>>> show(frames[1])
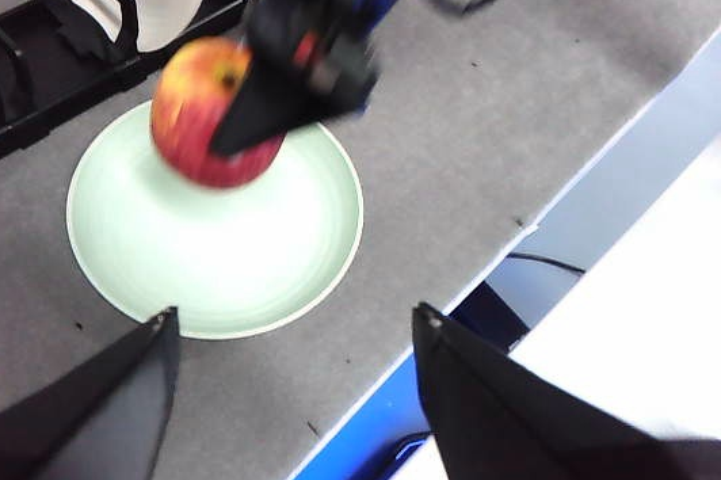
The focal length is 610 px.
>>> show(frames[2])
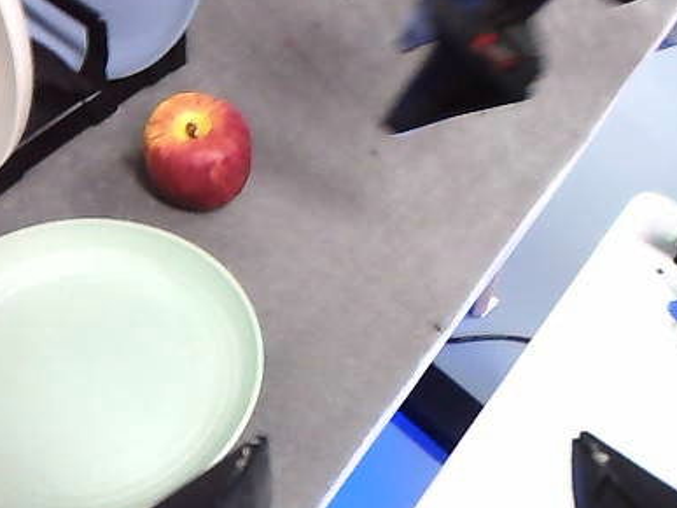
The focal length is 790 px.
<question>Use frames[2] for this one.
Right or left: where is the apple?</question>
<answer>left</answer>
